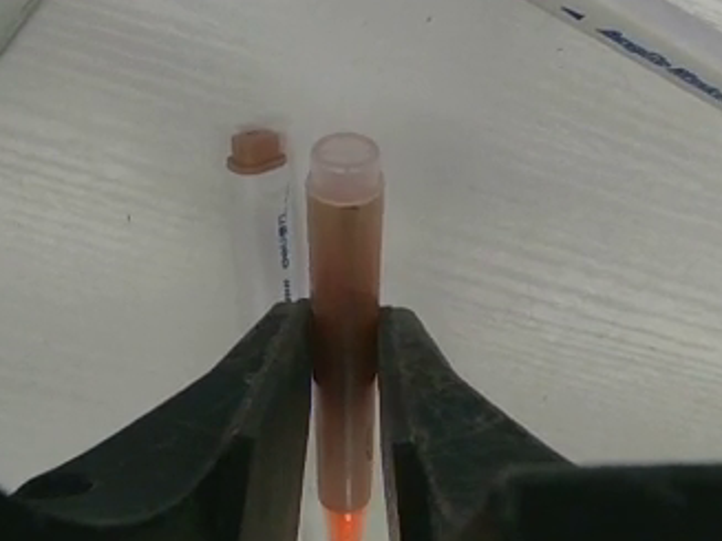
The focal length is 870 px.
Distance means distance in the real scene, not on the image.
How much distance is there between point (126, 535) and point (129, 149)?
0.135 meters

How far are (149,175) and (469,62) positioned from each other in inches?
2.86

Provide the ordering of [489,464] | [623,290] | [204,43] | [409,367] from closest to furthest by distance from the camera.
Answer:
[489,464]
[409,367]
[204,43]
[623,290]

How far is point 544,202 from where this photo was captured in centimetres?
18.9

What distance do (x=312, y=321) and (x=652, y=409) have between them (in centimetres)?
10.1

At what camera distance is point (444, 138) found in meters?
0.183

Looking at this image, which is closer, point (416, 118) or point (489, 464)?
point (489, 464)

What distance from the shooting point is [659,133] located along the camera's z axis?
183mm

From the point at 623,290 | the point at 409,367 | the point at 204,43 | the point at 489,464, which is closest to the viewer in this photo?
the point at 489,464

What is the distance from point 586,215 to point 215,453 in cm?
12.4

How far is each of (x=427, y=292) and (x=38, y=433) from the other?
0.100 meters

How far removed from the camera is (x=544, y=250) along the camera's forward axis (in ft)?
0.633

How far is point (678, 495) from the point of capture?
3.3 centimetres

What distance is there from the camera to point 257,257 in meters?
0.190

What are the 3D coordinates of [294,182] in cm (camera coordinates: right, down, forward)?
(-1.4, -1.9, 18.7)

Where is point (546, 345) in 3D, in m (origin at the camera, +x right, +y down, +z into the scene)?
(0.043, 0.017, 0.202)

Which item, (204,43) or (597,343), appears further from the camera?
(597,343)

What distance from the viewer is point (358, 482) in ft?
0.540

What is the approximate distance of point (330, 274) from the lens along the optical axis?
0.137 m

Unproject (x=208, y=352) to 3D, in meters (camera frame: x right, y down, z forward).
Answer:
(-0.035, 0.019, 0.203)

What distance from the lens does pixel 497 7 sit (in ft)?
0.568

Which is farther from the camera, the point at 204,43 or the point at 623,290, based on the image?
the point at 623,290

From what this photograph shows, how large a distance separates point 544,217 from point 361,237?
7.0 centimetres
